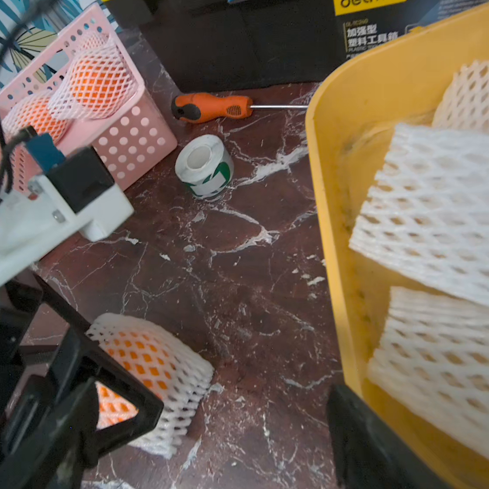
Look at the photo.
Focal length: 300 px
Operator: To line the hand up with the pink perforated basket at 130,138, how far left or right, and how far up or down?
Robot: left by 8.7 cm and up by 2.9 cm
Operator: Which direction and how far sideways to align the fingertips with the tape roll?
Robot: left by 0.8 cm
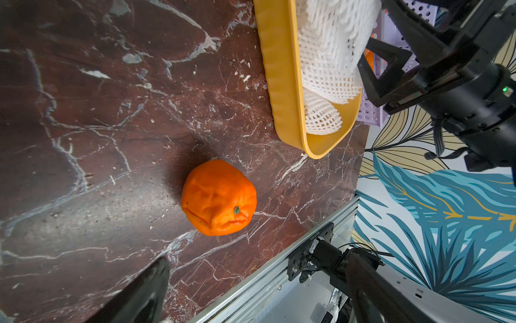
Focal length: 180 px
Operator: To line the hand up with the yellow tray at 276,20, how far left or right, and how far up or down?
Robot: right by 1.9 cm and up by 12.3 cm
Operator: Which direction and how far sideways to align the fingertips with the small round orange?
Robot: left by 3.5 cm
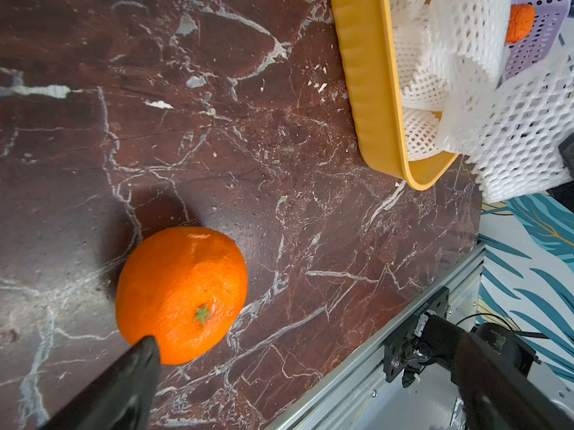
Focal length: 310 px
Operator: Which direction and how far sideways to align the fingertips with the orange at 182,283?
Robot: left by 6.7 cm
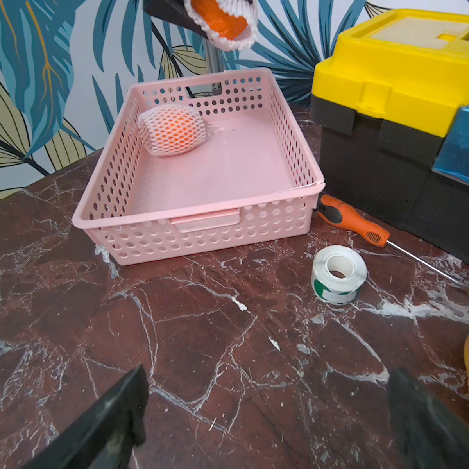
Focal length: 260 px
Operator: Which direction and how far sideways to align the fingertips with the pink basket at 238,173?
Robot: left by 4.6 cm
